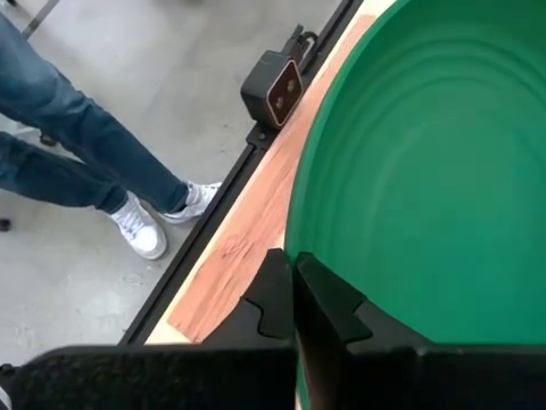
- From where the camera sits, does pixel column 282, row 308 lie nearer than pixel column 57, row 289? Return a boolean.
- True
- Quick check: how far is pixel column 506, row 18 from pixel column 274, row 196, in metres?
- 0.196 metres.
- Tell me how far into the scene pixel column 299, row 293 sits, measured from the camera. Measure in metres.
- 0.087 metres.
- Guess how far pixel column 274, row 196 is from the lens. Measure in metres.
- 0.311 metres.
- Is pixel column 506, row 18 nearer than 0.1 metres to the camera or not? Return a boolean.
- False
- What is the distance between the camera and pixel column 225, row 90, in metres?
- 1.296 metres.
